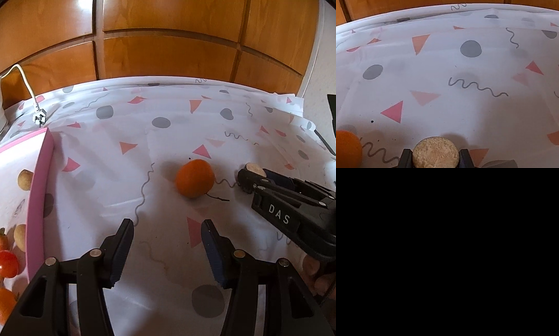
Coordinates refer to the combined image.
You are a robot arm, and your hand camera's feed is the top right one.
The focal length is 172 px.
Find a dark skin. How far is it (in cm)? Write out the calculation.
Pixel: (435, 160)
Opposite edges: (414, 165), (459, 156)
Size in pixels = sqrt((459 - 414)^2 + (165 - 156)^2) = 46 px
Actual size ≈ 3.1 cm
Depth = focal length * actual size / size in pixels = 172 * 3.1 / 46 = 11.6 cm
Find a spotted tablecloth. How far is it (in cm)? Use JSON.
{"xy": [494, 91], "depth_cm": 17.9}
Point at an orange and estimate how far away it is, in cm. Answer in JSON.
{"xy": [339, 155], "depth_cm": 11.6}
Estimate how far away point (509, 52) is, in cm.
22.0
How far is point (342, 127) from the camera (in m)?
0.170
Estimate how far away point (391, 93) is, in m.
0.197
